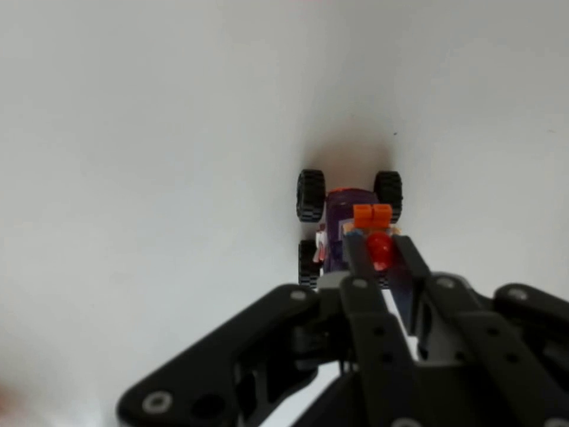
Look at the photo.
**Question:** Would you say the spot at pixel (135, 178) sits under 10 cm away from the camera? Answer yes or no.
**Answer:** No.

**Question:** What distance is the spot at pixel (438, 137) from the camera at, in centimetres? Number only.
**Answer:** 22.3

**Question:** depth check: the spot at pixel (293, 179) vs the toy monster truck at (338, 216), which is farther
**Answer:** spot at pixel (293, 179)

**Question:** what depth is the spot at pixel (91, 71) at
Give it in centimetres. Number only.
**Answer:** 21.7

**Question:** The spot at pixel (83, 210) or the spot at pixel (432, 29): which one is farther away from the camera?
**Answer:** spot at pixel (83, 210)

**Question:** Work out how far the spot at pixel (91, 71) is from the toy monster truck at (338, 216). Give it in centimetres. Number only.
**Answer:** 14.0

